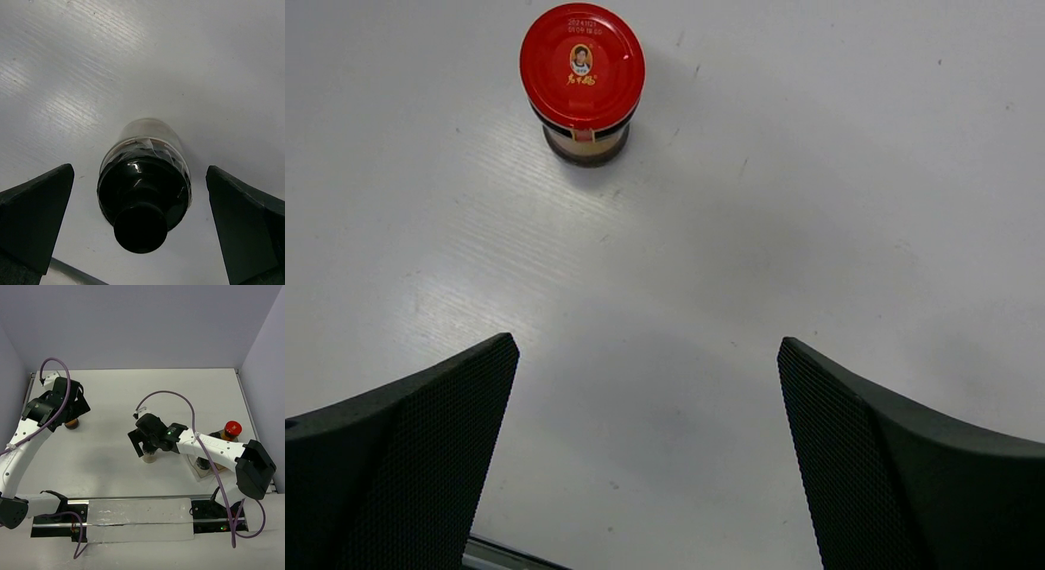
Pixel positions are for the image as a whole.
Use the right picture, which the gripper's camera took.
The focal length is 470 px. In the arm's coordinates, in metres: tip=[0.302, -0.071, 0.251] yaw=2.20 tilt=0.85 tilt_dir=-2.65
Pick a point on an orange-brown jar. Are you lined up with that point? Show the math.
Orange-brown jar: at (582, 74)
Spot straight below the gripper: (612, 296)
Error right in the picture ≈ -0.023 m
Error up in the picture ≈ 0.127 m
Picture right, in the arm's axes = (cos(yaw), sin(yaw)) = (cos(2.20), sin(2.20)) = (-0.589, 0.808)
Picture up, in the arm's axes = (-sin(yaw), cos(yaw)) = (-0.808, -0.589)
Move = error right * picture right + error up * picture up = -0.023 * (-0.589, 0.808) + 0.127 * (-0.808, -0.589) = (-0.089, -0.093) m
Goal = tip + move = (0.302, -0.071) + (-0.089, -0.093) = (0.213, -0.164) m
Distance to move = sqrt((-0.089)^2 + (-0.093)^2) = 0.129 m
Lined up (within 0.02 m)? 0.129 >= 0.02, so no
